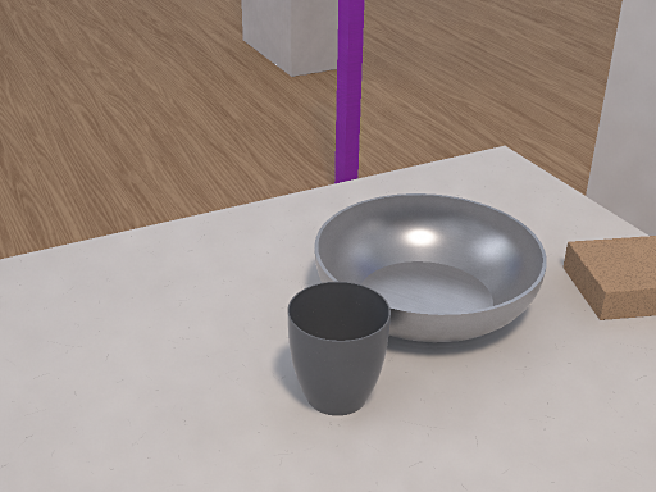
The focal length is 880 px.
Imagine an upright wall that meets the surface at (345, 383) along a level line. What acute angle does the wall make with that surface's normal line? About 81 degrees
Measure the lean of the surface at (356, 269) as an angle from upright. About 56 degrees
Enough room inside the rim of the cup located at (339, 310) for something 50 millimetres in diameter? Yes
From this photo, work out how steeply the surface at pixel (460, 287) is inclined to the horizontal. About 0 degrees
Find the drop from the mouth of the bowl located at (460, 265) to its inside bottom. About 63 millimetres
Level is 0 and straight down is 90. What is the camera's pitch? About 31 degrees
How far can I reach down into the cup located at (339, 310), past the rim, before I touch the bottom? About 92 millimetres
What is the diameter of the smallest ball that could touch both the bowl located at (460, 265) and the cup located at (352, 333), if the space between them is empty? About 19 millimetres
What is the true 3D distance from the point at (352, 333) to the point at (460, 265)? About 221 millimetres
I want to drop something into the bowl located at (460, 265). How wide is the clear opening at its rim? About 230 millimetres
